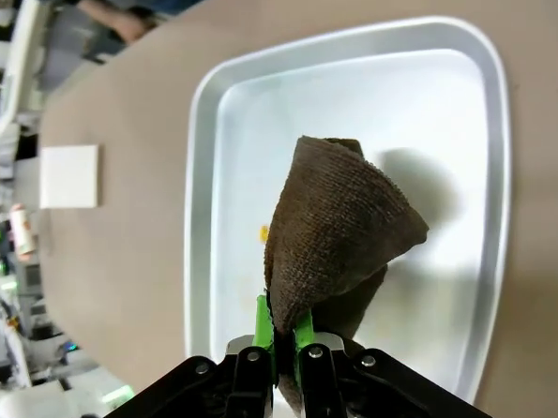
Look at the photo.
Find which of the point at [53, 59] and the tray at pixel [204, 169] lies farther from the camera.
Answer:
The point at [53, 59].
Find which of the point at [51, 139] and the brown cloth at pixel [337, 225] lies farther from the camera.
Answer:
The point at [51, 139].
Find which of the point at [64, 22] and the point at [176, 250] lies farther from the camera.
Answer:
The point at [64, 22].
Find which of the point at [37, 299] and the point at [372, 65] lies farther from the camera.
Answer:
The point at [37, 299].
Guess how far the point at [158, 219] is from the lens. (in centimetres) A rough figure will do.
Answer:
Roughly 43 cm.
